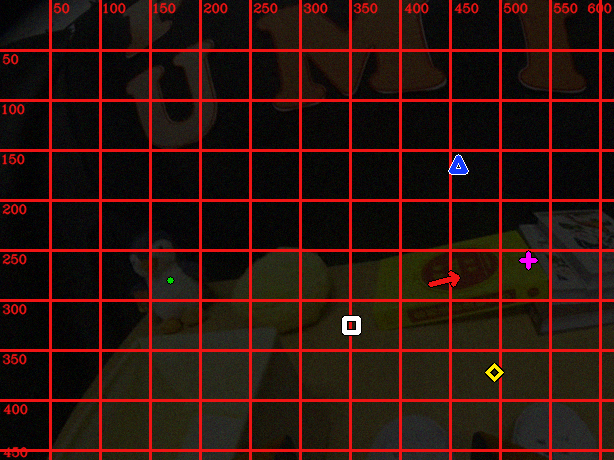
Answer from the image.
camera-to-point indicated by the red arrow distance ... 0.466m
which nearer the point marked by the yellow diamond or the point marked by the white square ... the point marked by the yellow diamond
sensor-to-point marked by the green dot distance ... 0.642m
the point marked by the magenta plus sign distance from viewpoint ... 0.429m
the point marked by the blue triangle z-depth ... 0.649m
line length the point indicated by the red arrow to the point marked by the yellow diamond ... 0.178m
